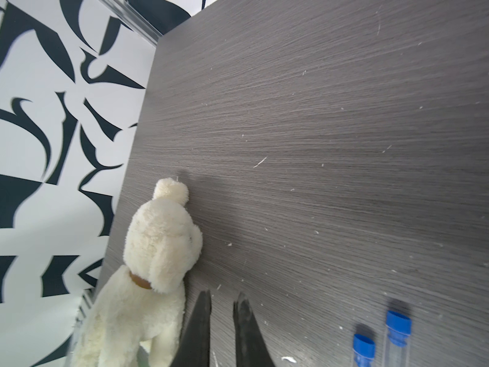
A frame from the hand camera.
### the move, not forward, that aims the claw at the cream plush dog at pixel x=137, y=309?
left: 119 mm, down: 160 mm

### Tool tip moves 60 mm along its heading. Still short of the cream plush dog at pixel x=137, y=309 afterwards?
yes

